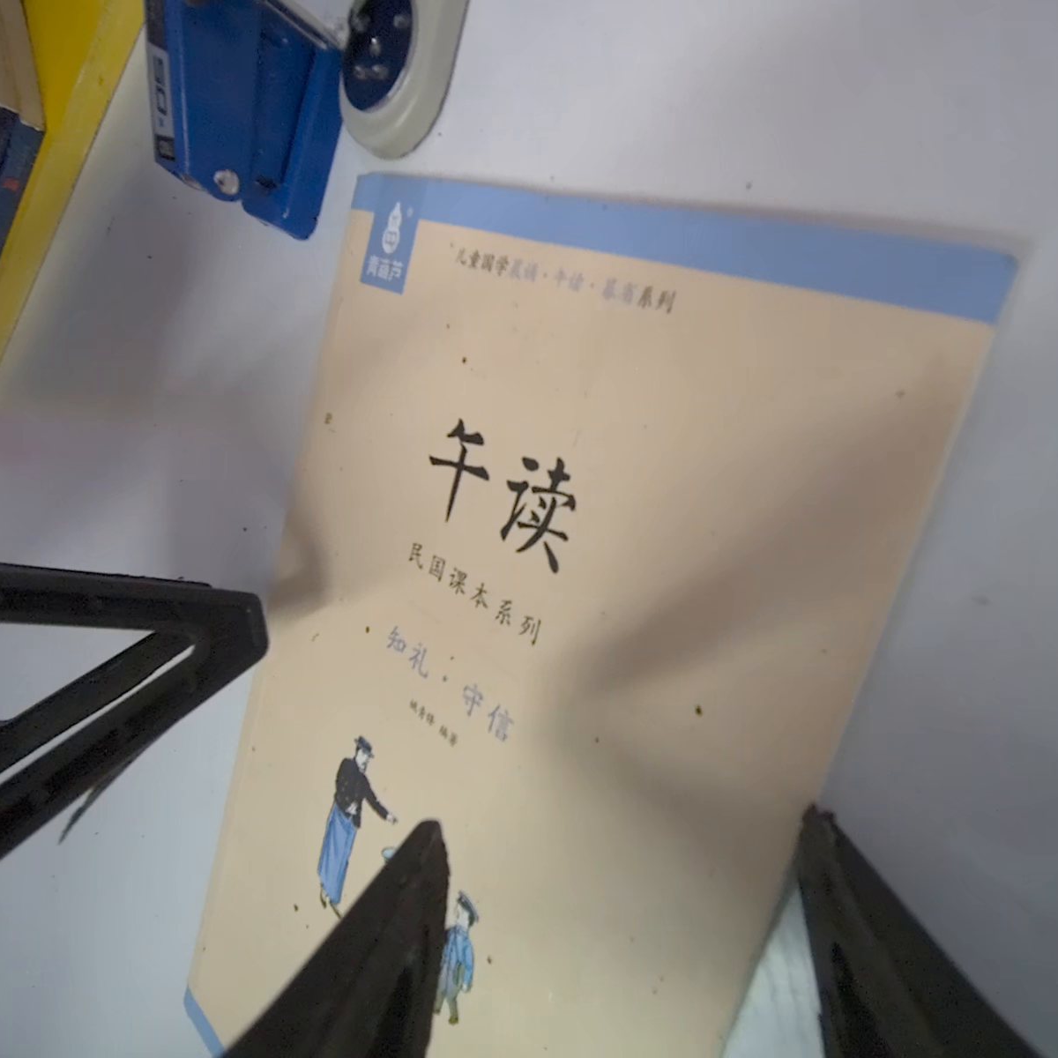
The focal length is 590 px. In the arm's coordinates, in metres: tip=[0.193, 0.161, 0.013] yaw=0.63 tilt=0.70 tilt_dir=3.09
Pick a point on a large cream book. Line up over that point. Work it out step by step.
Large cream book: at (636, 416)
Going straight down, the gripper lands at: (660, 818)
Gap right in the image ≈ -0.007 m
Gap up in the image ≈ 0.068 m
Image right, in the arm's axes = (cos(yaw), sin(yaw)) = (cos(0.63), sin(0.63)) = (0.808, 0.589)
Image up, in the arm's axes = (-sin(yaw), cos(yaw)) = (-0.589, 0.808)
Move = gap right × image right + gap up × image up = -0.007 × (0.808, 0.589) + 0.068 × (-0.589, 0.808) = (-0.046, 0.051) m
Target = tip + move = (0.193, 0.161) + (-0.046, 0.051) = (0.147, 0.212) m
Length of the move = √((-0.046)² + 0.051²) = 0.069 m
Already lined up (within 0.02 m)? 0.069 ≥ 0.02, so no
